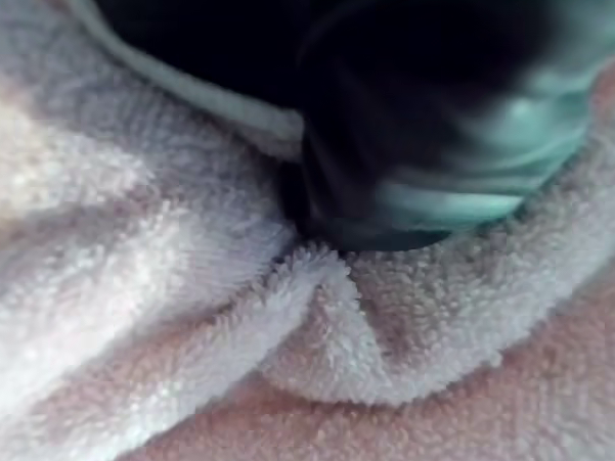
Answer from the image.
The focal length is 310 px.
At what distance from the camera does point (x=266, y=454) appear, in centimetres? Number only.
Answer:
7.3
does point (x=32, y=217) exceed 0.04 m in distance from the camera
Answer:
Yes.
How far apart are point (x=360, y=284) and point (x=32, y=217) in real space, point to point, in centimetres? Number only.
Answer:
7.9
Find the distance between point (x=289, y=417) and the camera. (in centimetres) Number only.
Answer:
7.8
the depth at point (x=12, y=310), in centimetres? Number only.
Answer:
7.0
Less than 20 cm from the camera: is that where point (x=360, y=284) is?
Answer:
Yes.
